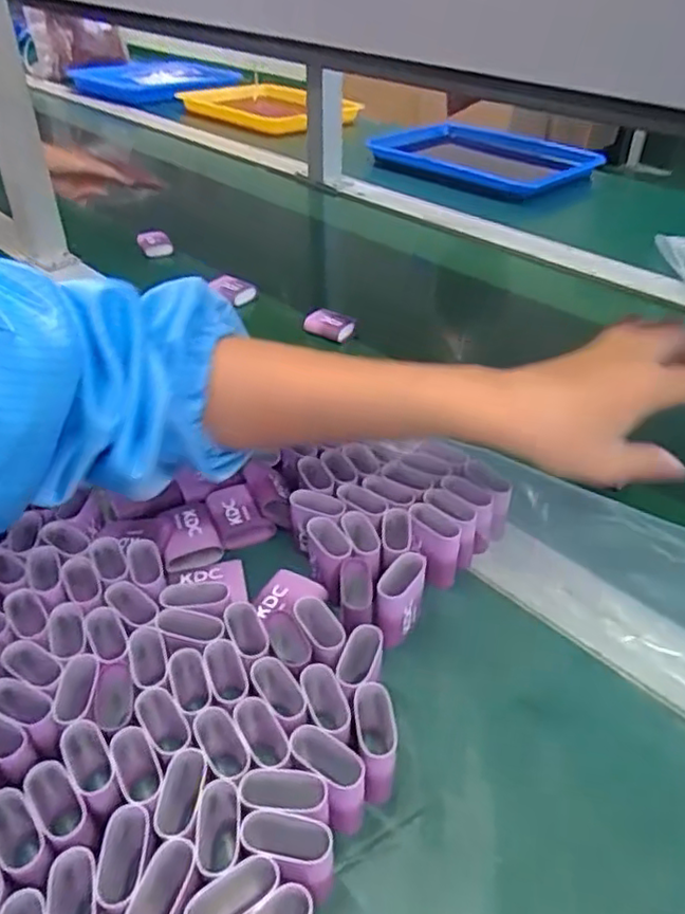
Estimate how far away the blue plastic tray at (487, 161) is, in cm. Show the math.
Edge pixels: (371, 138), (579, 181)
Real size ≈ 35.1 cm
Size in the image = √((579 − 371)² + (181 − 138)²) = 212 px
Focal length ≈ 680 px
Distance = focal length × real size ÷ size in the image = 680 × 35.1 ÷ 212 = 112.6 cm
